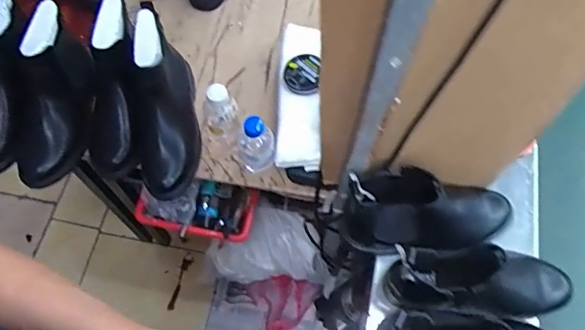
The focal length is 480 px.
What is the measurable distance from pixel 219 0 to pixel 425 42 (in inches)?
27.54

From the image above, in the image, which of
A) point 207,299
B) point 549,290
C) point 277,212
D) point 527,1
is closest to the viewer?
point 527,1

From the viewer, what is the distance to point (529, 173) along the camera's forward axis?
2.483 ft

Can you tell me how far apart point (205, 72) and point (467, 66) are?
0.60m

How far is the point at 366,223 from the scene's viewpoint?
638mm

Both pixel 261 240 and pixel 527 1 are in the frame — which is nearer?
pixel 527 1

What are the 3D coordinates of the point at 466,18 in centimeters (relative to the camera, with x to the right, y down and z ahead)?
(13.3, -11.1, 36.7)

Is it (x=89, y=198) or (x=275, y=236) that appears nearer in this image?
(x=275, y=236)

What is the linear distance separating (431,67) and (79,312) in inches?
14.09

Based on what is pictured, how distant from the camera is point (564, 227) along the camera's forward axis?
2.473ft

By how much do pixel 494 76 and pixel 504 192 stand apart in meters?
0.34

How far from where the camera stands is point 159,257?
1553mm

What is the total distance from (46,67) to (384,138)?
1.957ft

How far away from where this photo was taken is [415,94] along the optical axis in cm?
45.7

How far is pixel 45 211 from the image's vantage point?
162.0 centimetres

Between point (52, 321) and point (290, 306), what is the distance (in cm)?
102.7

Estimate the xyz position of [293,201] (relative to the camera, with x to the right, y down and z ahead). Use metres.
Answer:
(0.002, 0.076, 0.991)

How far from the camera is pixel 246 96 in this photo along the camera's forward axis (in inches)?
35.76

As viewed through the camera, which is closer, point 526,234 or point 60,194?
point 526,234

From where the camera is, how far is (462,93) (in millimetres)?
463

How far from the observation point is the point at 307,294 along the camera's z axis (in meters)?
1.33

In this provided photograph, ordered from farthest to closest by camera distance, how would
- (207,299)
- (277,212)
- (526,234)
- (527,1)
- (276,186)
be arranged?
(207,299)
(277,212)
(276,186)
(526,234)
(527,1)

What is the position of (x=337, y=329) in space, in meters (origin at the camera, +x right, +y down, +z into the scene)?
(0.133, 0.484, 1.419)
